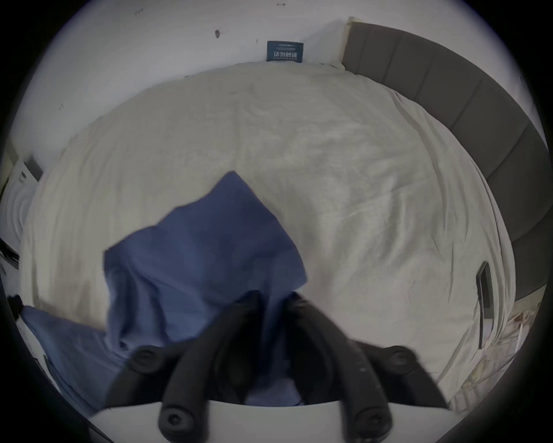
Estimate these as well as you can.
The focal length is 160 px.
Question: What's the camera depth reading for the surface at <308, 179>?
Options: 6 in | 3 in | 1 in
Answer: 6 in

Question: distance from camera to the surface at <283, 308>?
Options: 2 in | 4 in
Answer: 4 in

Question: Give me the range from the camera to the surface at <208, 207>.
Options: 5 in | 10 in
Answer: 5 in

